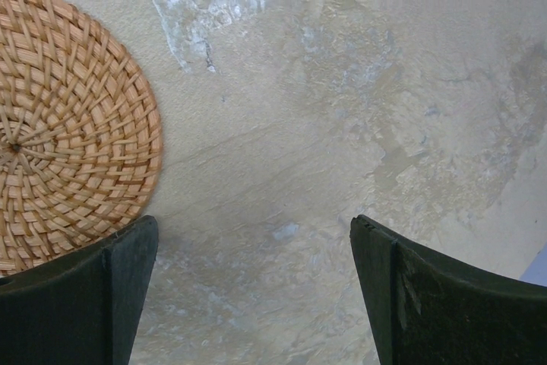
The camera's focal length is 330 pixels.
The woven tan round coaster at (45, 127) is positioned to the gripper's left.
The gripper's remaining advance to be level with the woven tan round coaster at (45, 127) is 0.013 m.
